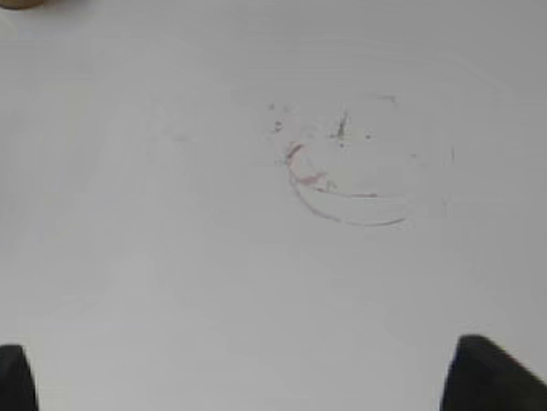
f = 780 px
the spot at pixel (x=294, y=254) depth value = 40.4 centimeters
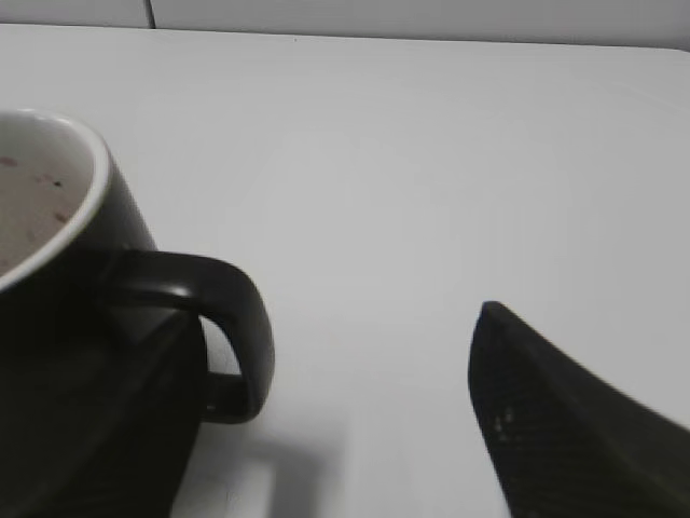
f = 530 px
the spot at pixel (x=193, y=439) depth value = 11.1 centimeters
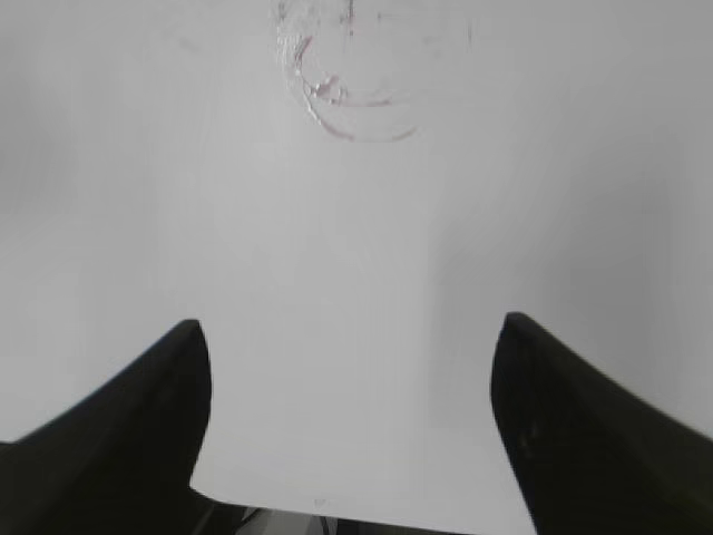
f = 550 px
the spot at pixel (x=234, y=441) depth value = 35.5 centimeters
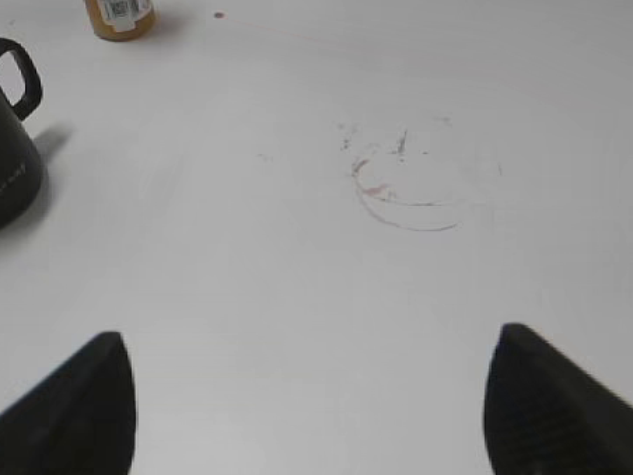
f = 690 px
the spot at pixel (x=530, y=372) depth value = 10.1 centimeters
